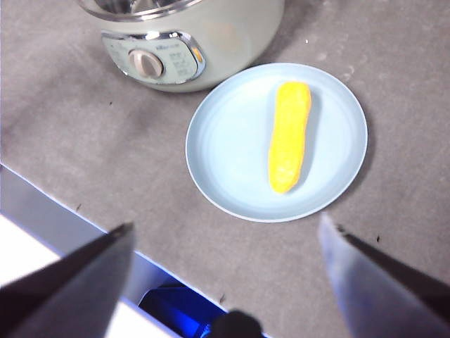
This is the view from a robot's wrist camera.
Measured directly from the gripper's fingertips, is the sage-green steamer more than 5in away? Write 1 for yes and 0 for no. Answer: 1
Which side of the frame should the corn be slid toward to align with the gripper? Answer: left
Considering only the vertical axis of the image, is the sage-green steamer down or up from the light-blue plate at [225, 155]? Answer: up
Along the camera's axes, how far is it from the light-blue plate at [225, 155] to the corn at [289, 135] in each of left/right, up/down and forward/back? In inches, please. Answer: right by 2.7in, up by 0.8in and back by 1.7in
